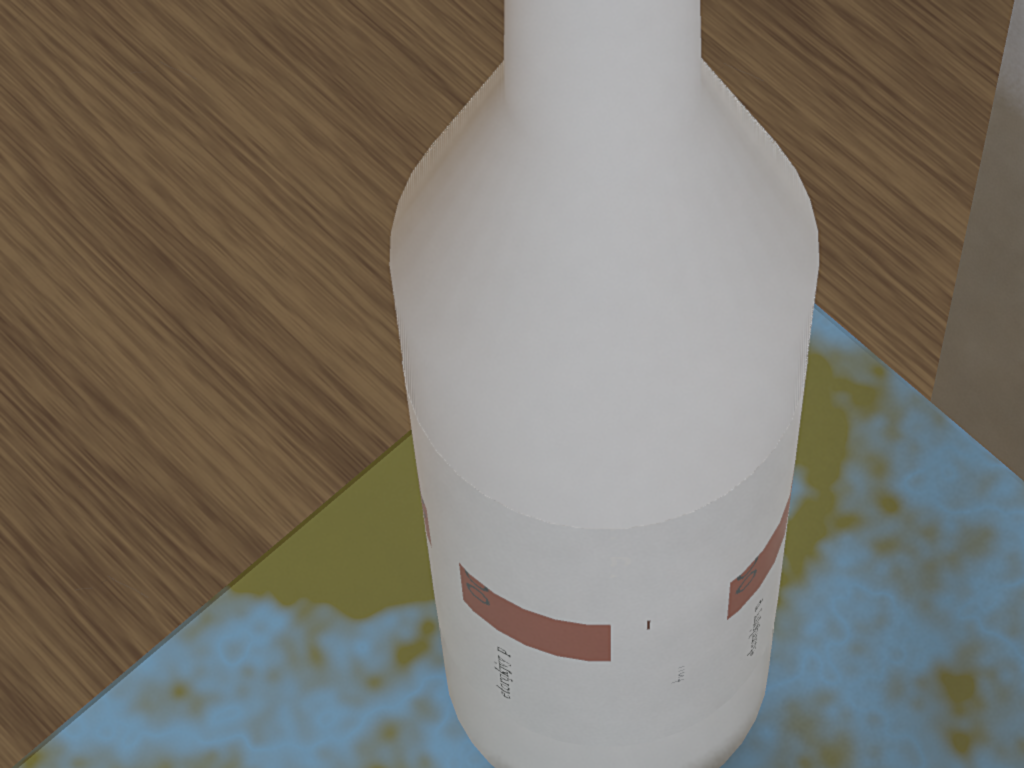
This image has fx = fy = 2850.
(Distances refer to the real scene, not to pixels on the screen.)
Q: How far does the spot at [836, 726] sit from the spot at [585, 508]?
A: Approximately 16.9 cm.
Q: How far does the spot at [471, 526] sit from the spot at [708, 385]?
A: Approximately 7.5 cm.
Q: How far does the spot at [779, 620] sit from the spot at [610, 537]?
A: Approximately 15.9 cm.
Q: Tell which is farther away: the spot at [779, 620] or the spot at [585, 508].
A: The spot at [779, 620].
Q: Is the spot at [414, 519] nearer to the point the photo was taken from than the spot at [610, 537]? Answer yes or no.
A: No.
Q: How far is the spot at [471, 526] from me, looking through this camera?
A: Approximately 54.0 cm.
